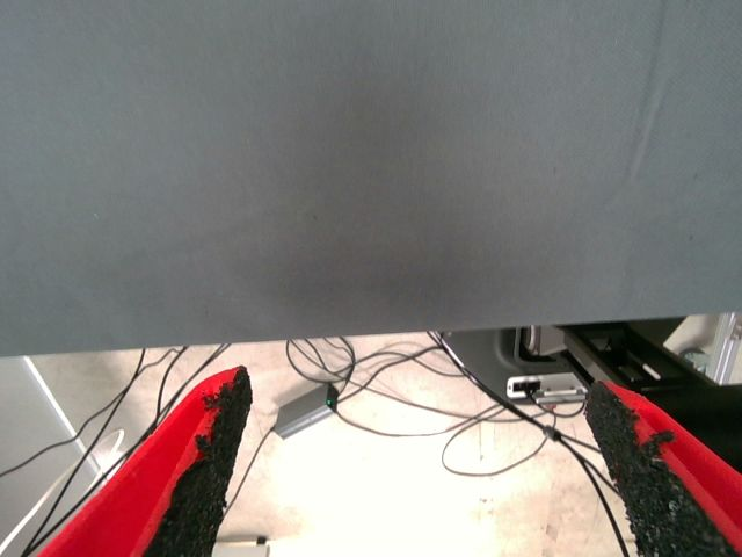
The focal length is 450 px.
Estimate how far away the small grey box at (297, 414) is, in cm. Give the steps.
Real size ≈ 23.9 cm
Opposite edges: (273, 428), (339, 392)
Apparent size = √((339 - 273)² + (428 - 392)²) = 75 px
Distance = focal length · real size / apparent size = 450 · 23.9 / 75 = 143.4 cm
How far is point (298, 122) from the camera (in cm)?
16.9
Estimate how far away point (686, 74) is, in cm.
16.0
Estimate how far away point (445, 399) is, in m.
1.417
